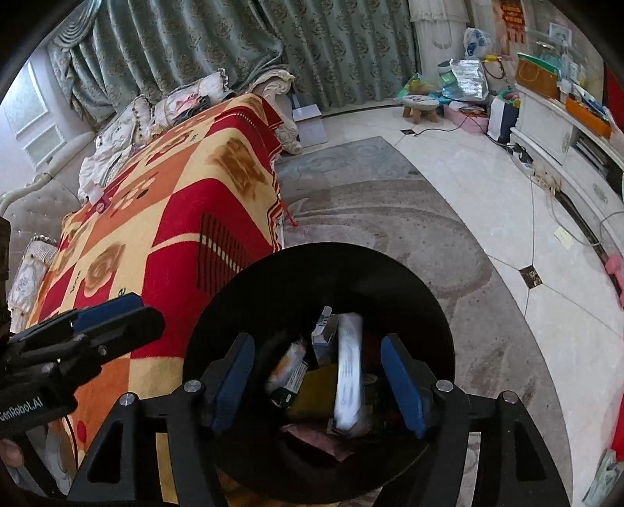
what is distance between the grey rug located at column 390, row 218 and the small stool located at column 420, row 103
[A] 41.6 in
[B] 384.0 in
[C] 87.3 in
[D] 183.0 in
[A] 41.6 in

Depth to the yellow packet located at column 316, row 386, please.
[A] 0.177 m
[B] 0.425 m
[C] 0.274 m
[C] 0.274 m

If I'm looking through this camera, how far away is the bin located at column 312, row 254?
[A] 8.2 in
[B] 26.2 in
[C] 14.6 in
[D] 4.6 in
[A] 8.2 in

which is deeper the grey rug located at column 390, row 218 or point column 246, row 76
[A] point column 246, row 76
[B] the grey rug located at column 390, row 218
[A] point column 246, row 76

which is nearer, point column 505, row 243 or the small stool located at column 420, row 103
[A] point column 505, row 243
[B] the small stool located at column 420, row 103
[A] point column 505, row 243

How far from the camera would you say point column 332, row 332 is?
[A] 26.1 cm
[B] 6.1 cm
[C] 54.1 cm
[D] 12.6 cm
[A] 26.1 cm

